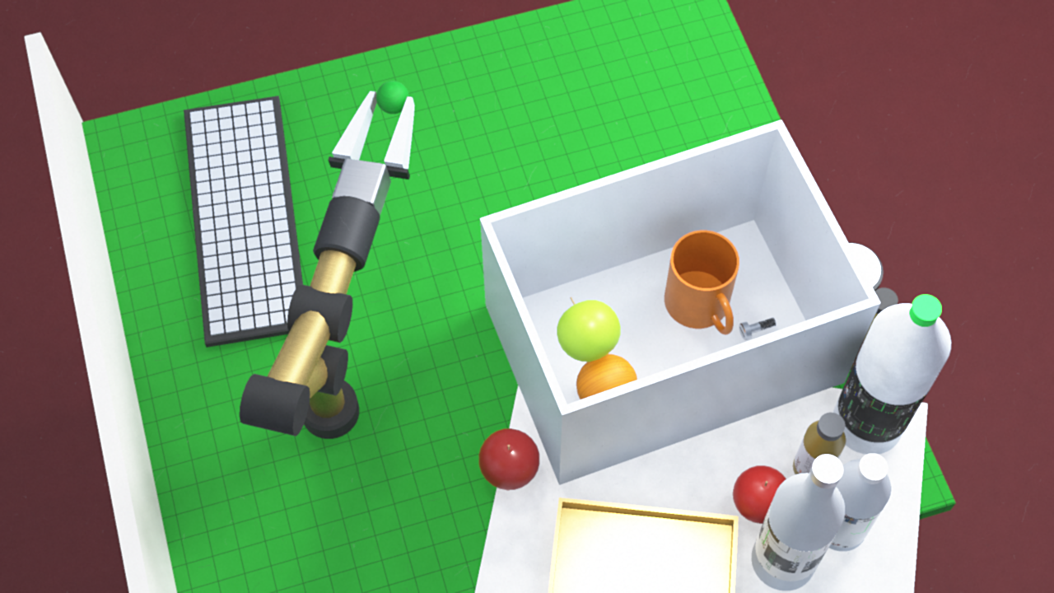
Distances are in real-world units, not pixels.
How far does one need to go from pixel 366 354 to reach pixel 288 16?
147.3 centimetres

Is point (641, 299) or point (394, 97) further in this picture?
point (641, 299)

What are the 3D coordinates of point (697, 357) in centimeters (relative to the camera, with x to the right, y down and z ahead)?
(21.4, 7.7, 189.1)

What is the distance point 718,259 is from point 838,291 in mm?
183

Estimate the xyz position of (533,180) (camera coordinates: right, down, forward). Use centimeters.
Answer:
(0.9, -15.4, 201.4)

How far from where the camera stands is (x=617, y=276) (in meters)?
1.944

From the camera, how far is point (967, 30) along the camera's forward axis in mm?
3155

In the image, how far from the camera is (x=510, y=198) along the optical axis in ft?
6.567

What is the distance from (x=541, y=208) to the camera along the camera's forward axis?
1747mm

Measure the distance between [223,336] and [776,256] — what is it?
710mm

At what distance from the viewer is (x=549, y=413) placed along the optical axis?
170.5 cm

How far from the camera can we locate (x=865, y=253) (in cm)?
183.7

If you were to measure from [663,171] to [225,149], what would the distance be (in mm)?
615

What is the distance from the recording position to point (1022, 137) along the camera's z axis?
3035mm

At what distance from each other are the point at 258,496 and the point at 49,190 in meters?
1.401

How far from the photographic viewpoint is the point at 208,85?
3100mm

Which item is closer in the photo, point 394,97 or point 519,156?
point 394,97

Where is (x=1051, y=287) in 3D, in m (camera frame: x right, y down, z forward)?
(0.999, -0.016, 2.879)

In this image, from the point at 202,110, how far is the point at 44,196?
3.499 feet

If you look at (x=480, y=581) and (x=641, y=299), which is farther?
(x=641, y=299)

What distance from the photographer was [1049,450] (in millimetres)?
2729
